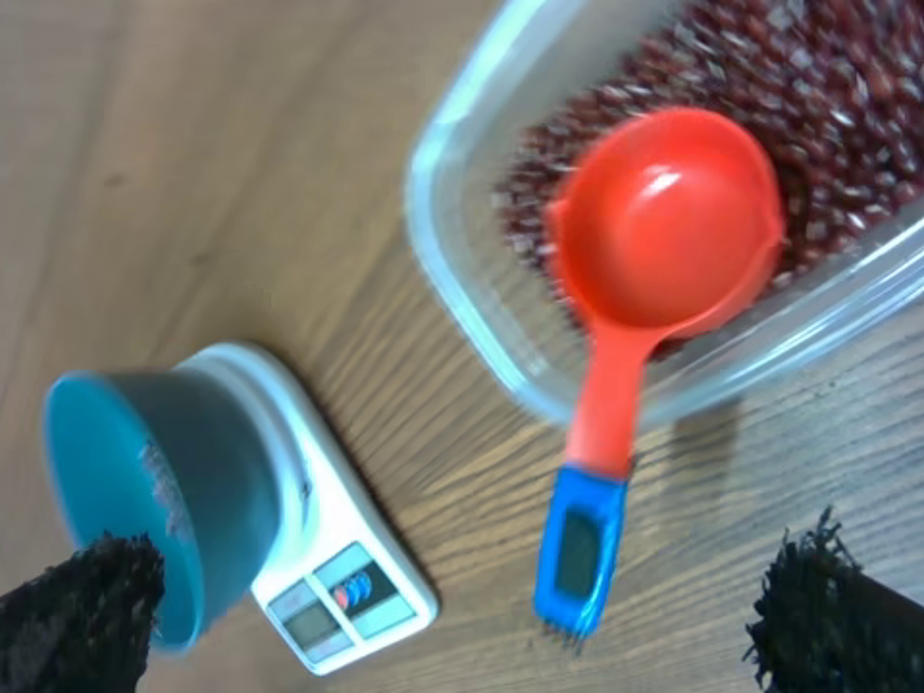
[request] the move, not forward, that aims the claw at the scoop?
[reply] Right: 59 mm, up: 27 mm
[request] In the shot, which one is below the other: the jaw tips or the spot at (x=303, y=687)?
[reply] The spot at (x=303, y=687)
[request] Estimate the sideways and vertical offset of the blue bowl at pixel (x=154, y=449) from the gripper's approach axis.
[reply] Left: 151 mm, down: 99 mm
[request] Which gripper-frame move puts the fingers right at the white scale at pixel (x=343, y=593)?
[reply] Left: 77 mm, down: 224 mm, forward: 209 mm
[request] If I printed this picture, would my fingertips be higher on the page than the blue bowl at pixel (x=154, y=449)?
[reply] No
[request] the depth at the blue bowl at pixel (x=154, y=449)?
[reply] 298 mm
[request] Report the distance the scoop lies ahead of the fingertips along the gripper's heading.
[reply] 114 mm
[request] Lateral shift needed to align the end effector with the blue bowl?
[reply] Left: 151 mm
